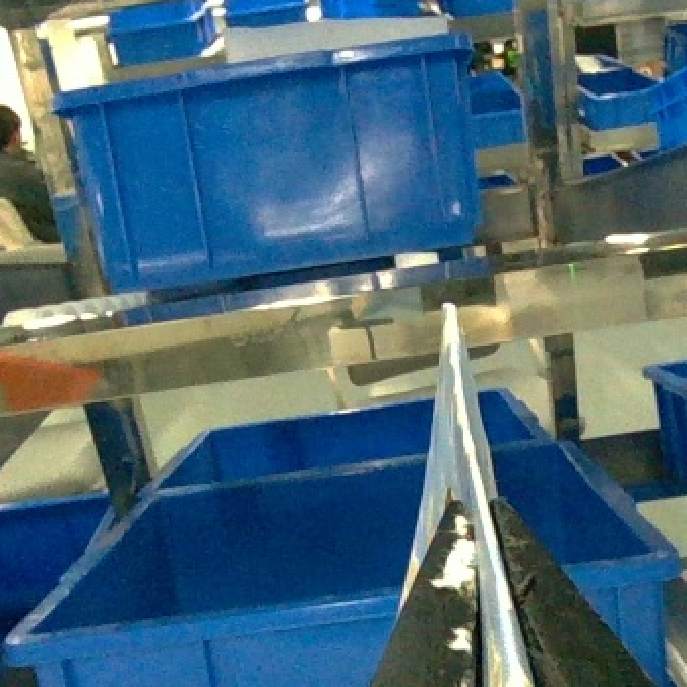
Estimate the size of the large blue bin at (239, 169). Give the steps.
Real size: about 32.0 cm
Edges: (88, 192), (470, 136)
Apparent size = sqrt((470 - 88)^2 + (192 - 136)^2) = 386 px
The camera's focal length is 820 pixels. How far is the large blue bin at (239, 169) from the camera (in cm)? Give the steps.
Depth = focal length * real size / apparent size = 820 * 32.0 / 386 = 68.0 cm
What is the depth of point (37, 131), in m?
0.996
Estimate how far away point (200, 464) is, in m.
1.120
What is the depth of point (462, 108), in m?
0.675
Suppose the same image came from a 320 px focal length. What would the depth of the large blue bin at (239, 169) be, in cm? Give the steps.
Depth = focal length * real size / apparent size = 320 * 32.0 / 386 = 26.5 cm
